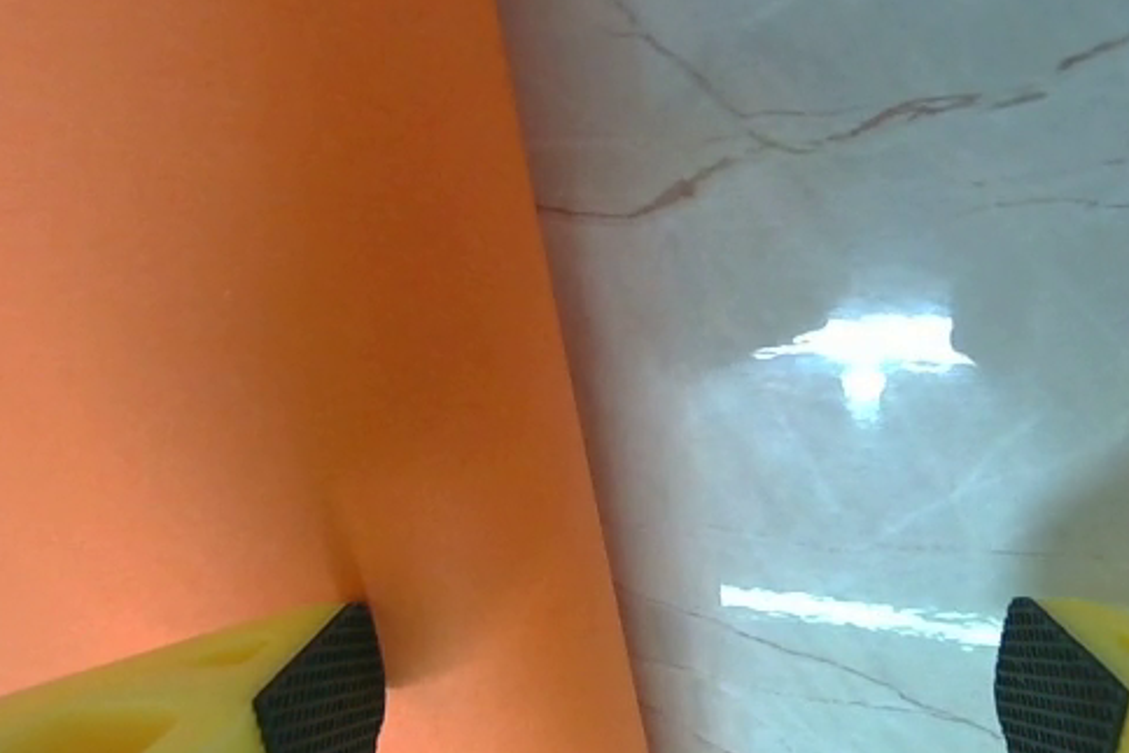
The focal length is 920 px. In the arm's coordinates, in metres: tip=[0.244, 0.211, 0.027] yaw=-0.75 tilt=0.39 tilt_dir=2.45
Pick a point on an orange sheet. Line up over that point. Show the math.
Orange sheet: pixel (250, 362)
Going straight down, the gripper lands at: (745, 530)
Offset right in the image: about -0.039 m
Offset up in the image: about 0.032 m
Image right, in the arm's axes = (cos(yaw), sin(yaw)) = (cos(-0.75), sin(-0.75)) = (0.732, -0.682)
Image up, in the arm's axes = (-sin(yaw), cos(yaw)) = (0.682, 0.732)
Move = offset right * image right + offset up * image up = -0.039 * (0.732, -0.682) + 0.032 * (0.682, 0.732) = (-0.007, 0.050) m
Goal = tip + move = (0.244, 0.211) + (-0.007, 0.050) = (0.237, 0.261) m
Length of the move = sqrt((-0.007)^2 + 0.050^2) = 0.050 m
Already lined up (within 0.02 m)? 0.050 >= 0.02, so no
